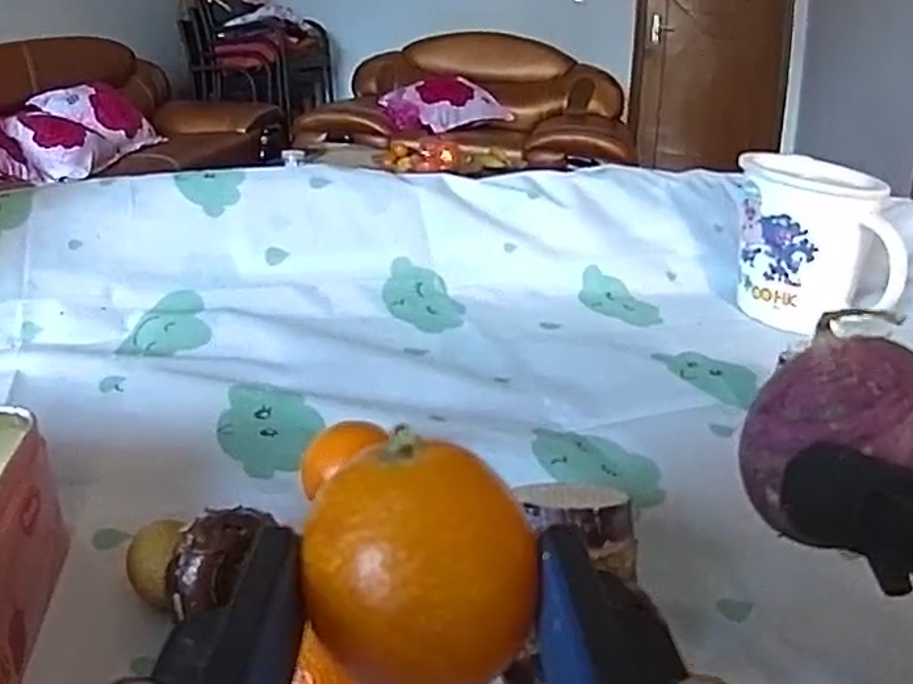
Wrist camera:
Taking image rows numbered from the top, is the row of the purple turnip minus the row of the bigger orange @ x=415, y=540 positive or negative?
negative
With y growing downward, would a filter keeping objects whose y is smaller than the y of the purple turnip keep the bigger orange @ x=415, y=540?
no
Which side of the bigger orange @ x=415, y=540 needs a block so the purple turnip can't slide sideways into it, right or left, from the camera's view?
right
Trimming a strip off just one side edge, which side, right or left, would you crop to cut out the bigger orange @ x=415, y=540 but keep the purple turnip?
left
